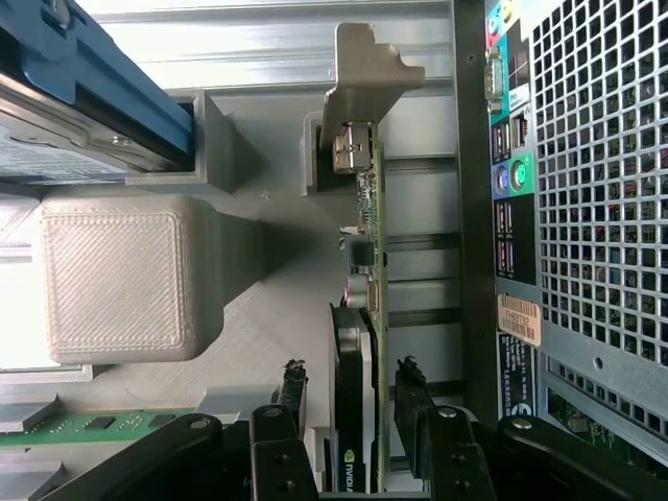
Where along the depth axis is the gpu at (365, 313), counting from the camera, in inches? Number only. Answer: 5.7
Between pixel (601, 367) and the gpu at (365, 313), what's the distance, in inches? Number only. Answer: 3.0
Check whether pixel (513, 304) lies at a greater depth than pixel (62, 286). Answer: Yes
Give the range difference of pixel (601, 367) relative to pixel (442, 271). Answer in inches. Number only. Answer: -3.5
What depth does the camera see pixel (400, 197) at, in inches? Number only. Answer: 8.4
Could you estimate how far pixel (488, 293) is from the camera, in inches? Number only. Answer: 7.9
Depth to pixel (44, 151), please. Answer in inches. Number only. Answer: 5.1
